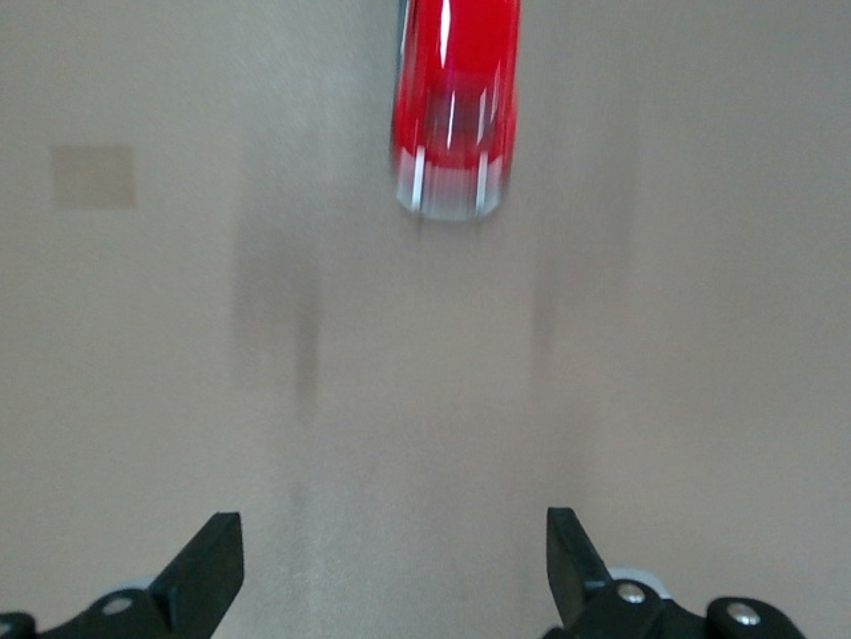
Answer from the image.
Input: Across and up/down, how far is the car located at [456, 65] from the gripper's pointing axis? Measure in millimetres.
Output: Go 19 mm to the right and 143 mm up.
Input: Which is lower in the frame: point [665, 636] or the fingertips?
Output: In the frame, point [665, 636] appears lower than the fingertips.
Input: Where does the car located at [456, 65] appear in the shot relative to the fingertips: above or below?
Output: In the shot, the car located at [456, 65] is above the fingertips.
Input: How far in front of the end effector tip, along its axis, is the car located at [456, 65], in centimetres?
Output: 0.7 cm from the fingertips.
